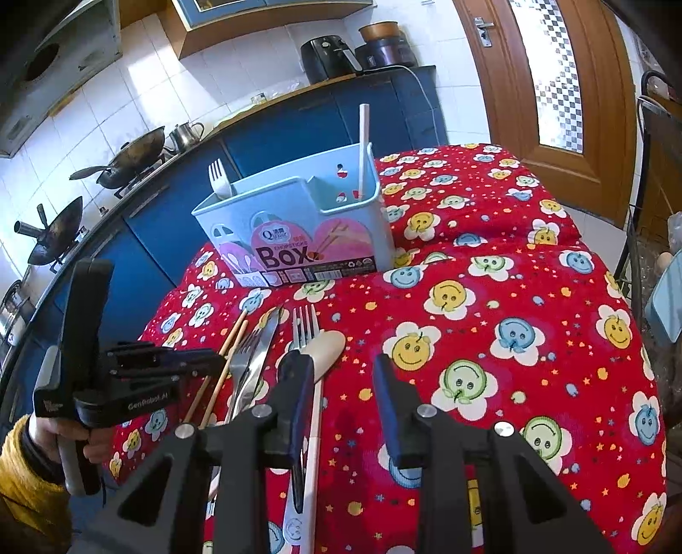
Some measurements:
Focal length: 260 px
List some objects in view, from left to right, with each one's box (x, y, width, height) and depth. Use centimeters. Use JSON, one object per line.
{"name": "metal kettle", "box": [169, 122, 36, 32], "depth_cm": 83.0}
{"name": "light blue plastic box", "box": [192, 143, 202, 144], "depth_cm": 21.3}
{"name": "metal fork", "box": [208, 158, 25, 41], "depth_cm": 26.5}
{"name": "metal table knife", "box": [233, 306, 49, 112], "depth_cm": 18.9}

